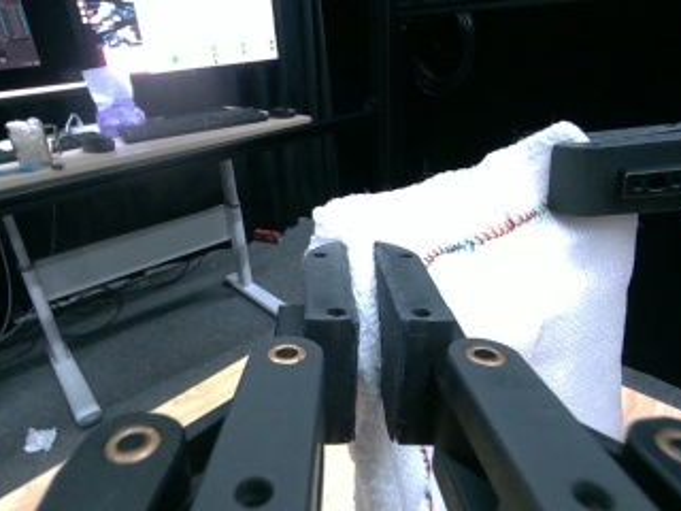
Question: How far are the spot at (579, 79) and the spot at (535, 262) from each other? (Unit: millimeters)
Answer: 1183

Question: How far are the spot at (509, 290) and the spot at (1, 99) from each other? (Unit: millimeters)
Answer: 1564

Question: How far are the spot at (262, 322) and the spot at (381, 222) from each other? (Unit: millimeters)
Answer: 1669

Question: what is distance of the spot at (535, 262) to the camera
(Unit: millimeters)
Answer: 156

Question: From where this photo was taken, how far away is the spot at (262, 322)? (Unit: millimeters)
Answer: 1740

